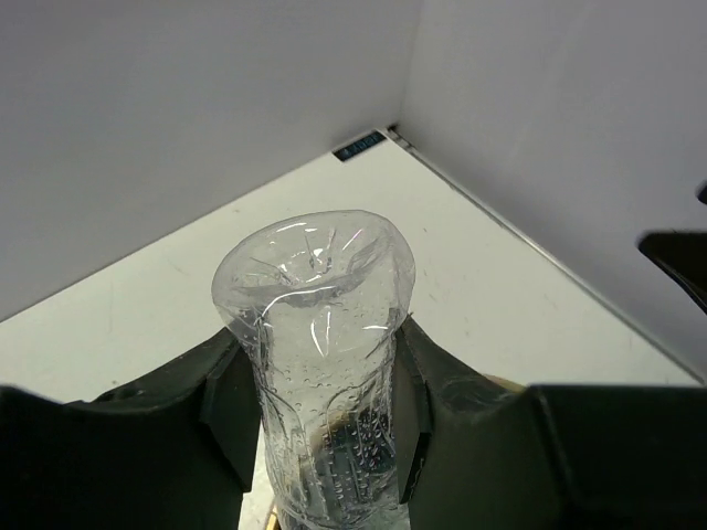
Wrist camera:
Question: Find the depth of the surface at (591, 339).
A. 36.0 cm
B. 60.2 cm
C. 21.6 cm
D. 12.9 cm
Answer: B

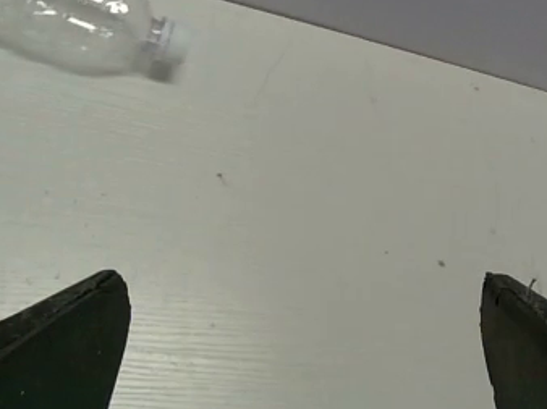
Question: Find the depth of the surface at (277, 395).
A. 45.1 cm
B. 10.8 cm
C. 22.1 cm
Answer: A

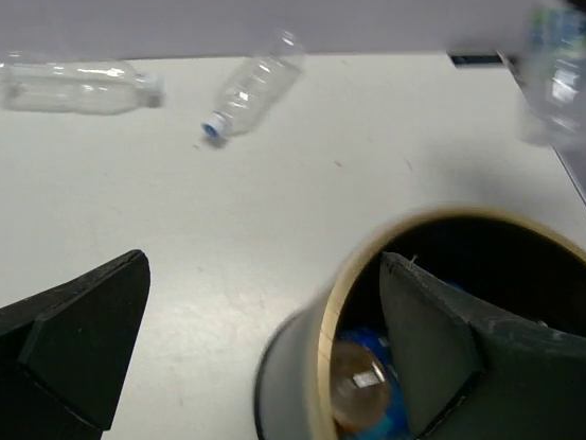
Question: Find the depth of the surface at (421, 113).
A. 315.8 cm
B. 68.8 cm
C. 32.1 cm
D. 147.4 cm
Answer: B

